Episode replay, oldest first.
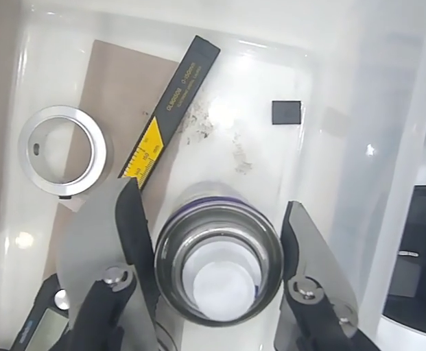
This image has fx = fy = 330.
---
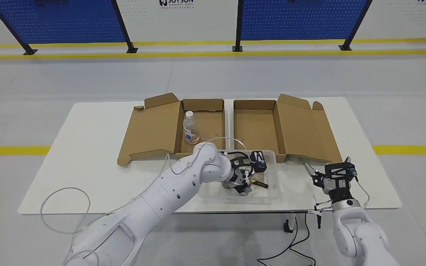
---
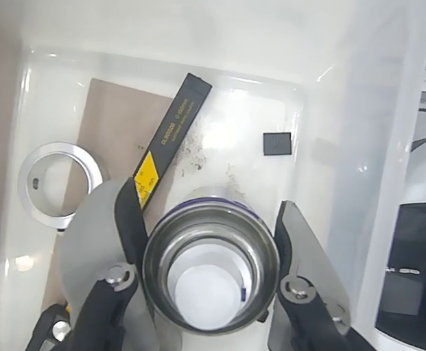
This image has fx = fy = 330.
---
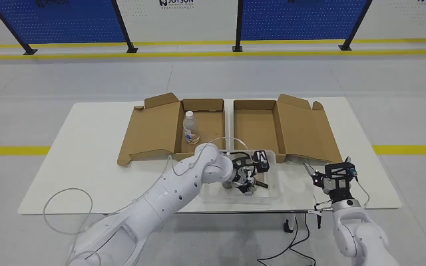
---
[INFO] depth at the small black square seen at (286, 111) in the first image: 19.7cm.
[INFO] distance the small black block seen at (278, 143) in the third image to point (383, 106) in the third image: 8.4cm.
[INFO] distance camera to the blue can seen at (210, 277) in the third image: 9.9cm.
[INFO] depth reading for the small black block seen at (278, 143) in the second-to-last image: 20.1cm.
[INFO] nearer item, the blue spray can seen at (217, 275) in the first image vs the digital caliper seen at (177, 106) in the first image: The blue spray can.
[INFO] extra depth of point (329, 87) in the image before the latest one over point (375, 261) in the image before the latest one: 9.3cm.
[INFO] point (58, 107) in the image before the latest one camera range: 20.1cm.
